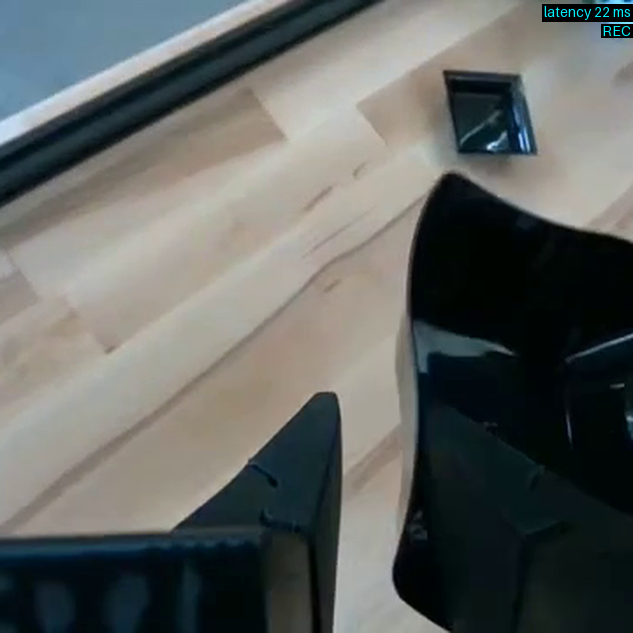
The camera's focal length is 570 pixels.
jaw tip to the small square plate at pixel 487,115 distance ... 340 mm
